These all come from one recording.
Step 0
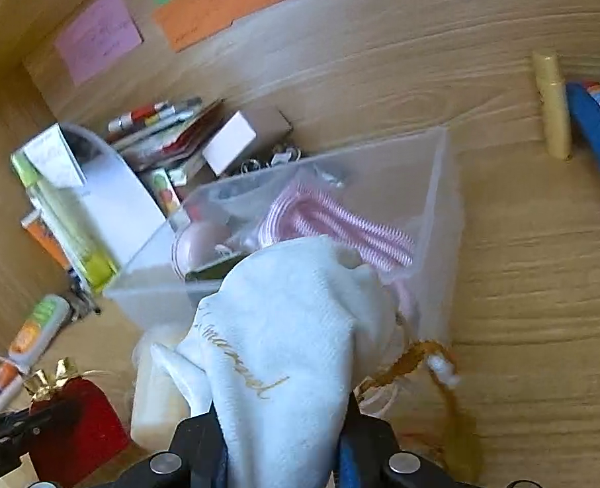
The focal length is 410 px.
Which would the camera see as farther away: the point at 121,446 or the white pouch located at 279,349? The point at 121,446.
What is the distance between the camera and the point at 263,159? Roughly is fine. 0.43 m.
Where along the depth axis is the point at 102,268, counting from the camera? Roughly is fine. 0.50 m.
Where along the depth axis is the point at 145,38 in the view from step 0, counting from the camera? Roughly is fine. 0.44 m.
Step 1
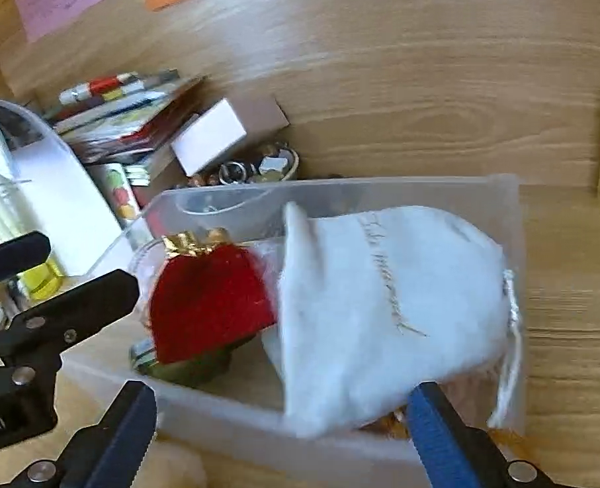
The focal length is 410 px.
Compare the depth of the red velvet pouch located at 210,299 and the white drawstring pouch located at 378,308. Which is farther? The red velvet pouch.
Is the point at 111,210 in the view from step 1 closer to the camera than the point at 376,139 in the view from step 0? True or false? True.
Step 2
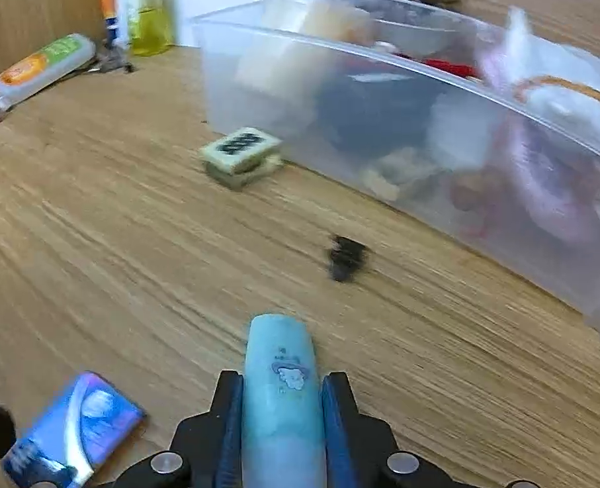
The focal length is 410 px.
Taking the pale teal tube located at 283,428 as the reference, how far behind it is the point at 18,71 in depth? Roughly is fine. 0.20 m.
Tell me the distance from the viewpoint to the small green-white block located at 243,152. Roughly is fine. 0.20 m.
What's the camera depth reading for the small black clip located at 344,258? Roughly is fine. 0.16 m.
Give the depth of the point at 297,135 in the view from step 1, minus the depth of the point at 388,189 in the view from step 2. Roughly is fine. 0.18 m.
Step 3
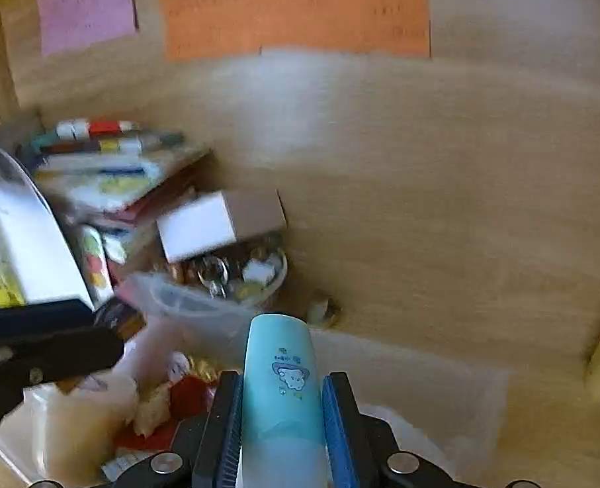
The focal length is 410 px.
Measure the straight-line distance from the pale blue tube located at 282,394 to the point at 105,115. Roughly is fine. 0.36 m.
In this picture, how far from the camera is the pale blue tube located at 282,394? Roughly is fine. 0.11 m.
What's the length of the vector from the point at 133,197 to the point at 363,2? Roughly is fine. 0.20 m.
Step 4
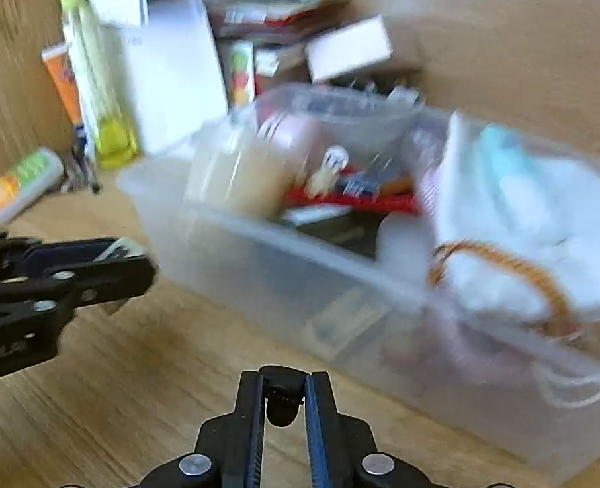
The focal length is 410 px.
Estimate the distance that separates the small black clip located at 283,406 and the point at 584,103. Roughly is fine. 0.33 m.
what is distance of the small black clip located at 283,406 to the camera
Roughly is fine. 0.12 m.
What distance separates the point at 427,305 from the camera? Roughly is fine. 0.12 m.
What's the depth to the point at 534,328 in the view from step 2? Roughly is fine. 0.15 m.
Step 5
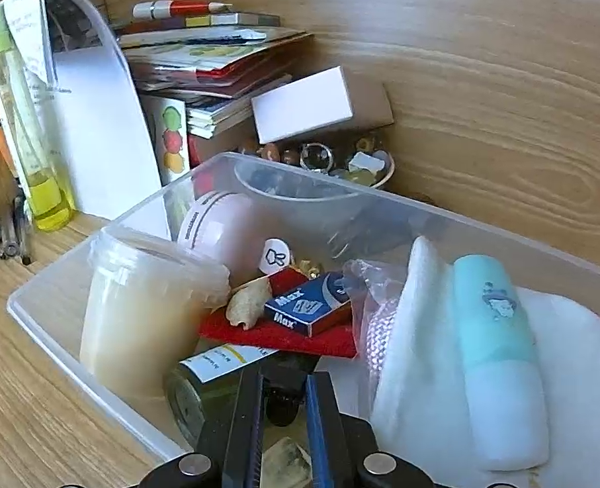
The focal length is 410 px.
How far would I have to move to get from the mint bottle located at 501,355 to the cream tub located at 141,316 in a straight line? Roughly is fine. 0.13 m.
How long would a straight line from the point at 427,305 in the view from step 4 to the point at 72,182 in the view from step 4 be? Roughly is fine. 0.37 m.
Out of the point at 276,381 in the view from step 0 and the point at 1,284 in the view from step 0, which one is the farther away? The point at 1,284 in the view from step 0.
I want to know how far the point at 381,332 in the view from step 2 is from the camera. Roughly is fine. 0.15 m.
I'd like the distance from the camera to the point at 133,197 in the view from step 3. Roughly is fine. 0.26 m.
